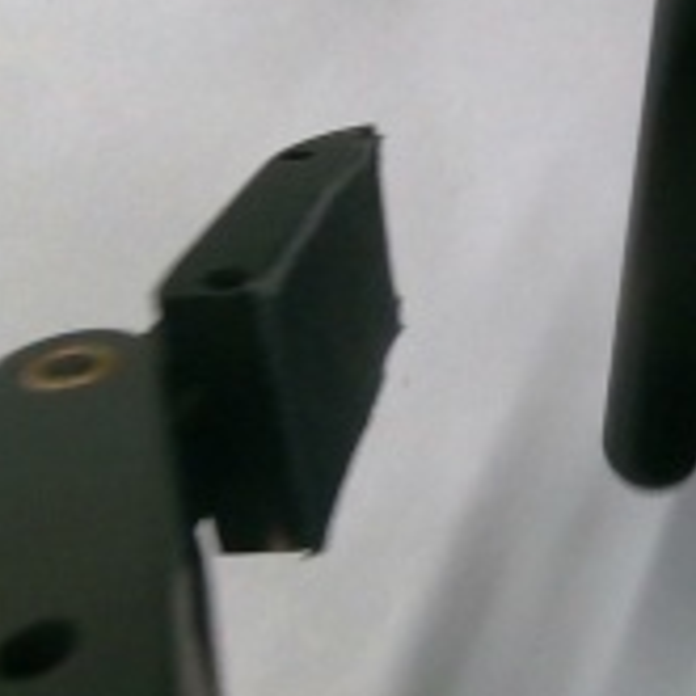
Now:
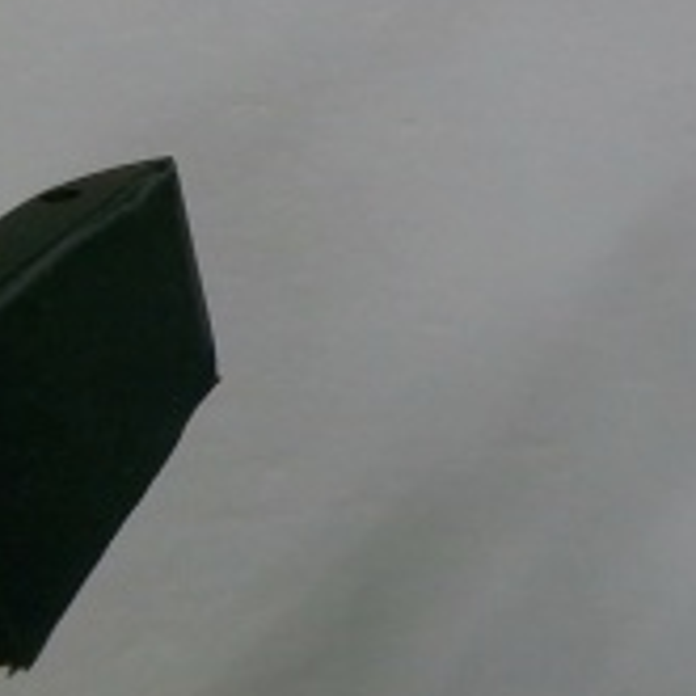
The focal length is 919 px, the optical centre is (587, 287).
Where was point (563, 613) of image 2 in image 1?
out of view
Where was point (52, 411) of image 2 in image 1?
on the gripper
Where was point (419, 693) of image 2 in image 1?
out of view
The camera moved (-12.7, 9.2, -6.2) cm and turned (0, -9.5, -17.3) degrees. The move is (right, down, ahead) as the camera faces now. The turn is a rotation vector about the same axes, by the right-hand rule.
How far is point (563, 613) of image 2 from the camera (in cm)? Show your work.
In image 1: out of view, so can't triangulate
Depth by eye: about 15.0 cm
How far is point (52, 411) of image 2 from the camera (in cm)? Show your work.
In image 1: it moves with the camera, so can't triangulate
Depth by eye: about 6.6 cm
